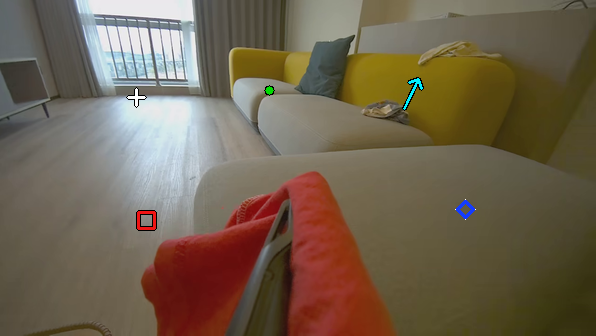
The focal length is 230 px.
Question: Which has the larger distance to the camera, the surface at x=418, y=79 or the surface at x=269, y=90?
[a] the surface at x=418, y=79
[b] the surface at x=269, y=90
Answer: [b] the surface at x=269, y=90

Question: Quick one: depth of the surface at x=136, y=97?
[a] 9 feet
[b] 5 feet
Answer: [a] 9 feet

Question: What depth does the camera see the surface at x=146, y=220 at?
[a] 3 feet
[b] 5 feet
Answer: [a] 3 feet

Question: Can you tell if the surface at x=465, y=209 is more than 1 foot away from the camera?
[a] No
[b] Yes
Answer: [b] Yes

